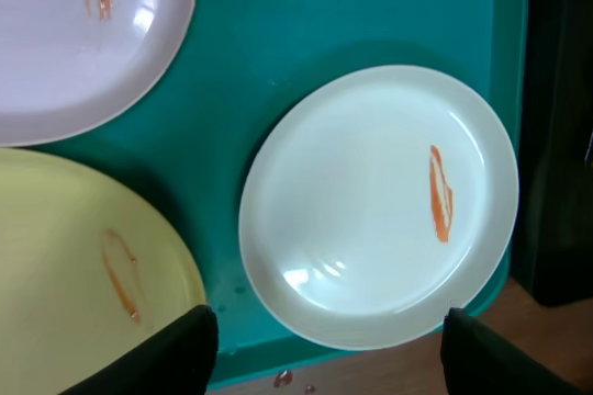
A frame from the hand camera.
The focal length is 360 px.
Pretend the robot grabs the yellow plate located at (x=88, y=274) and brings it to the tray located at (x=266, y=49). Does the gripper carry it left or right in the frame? right
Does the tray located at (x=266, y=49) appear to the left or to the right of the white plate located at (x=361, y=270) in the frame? left
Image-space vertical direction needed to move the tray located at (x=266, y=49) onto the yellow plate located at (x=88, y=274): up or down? down
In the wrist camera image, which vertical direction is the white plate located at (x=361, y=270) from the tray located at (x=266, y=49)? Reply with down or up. down
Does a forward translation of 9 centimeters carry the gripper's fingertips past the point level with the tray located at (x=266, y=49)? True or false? false
